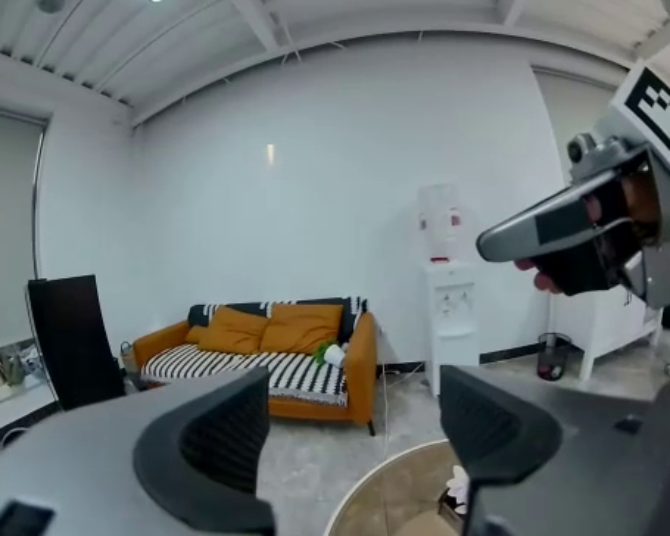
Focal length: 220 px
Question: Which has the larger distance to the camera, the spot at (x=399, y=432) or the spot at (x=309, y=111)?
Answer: spot at (x=309, y=111)

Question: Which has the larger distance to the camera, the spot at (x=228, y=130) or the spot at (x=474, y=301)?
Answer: spot at (x=228, y=130)

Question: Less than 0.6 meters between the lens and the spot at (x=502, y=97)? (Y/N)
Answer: N.

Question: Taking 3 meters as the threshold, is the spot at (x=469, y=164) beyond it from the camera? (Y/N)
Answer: N.

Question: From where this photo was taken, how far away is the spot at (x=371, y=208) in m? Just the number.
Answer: 1.58

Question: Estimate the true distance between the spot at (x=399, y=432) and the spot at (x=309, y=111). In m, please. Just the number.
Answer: 2.35

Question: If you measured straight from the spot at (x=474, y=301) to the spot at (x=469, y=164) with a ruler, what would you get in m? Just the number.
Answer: 1.01

